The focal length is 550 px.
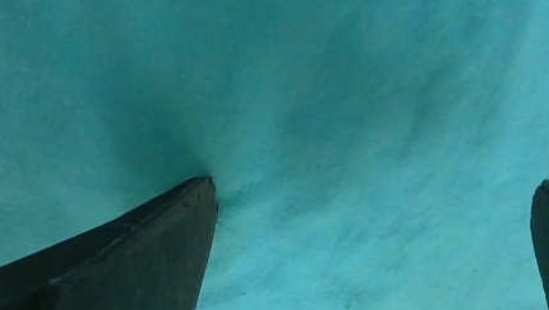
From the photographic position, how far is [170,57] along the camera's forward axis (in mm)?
137

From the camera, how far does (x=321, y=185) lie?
16.4 cm

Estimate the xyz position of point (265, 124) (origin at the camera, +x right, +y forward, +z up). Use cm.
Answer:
(-0.2, 15.1, 0.8)

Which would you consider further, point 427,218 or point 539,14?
point 427,218

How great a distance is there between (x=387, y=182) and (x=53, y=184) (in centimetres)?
9.2

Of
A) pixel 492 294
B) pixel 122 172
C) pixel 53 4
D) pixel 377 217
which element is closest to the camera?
pixel 53 4

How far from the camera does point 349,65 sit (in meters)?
0.148

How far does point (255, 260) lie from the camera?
17.2 cm

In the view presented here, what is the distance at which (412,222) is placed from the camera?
0.179 meters

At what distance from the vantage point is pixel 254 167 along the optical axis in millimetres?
156

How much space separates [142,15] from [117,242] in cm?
5.4

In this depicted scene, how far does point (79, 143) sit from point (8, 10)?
0.034m

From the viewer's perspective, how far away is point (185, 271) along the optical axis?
0.136 meters

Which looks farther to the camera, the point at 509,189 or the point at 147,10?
the point at 509,189

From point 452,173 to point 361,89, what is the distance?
4.7cm

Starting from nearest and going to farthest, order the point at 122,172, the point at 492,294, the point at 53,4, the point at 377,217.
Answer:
the point at 53,4 < the point at 122,172 < the point at 377,217 < the point at 492,294

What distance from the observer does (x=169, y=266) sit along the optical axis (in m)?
0.126

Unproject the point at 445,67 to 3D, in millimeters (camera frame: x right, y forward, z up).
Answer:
(50, 154, 26)

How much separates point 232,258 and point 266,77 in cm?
5.7

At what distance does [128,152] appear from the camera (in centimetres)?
14.7

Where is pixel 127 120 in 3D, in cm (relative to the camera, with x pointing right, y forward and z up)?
(-3.5, 14.3, 0.9)

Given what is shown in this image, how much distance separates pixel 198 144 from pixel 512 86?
0.319 feet
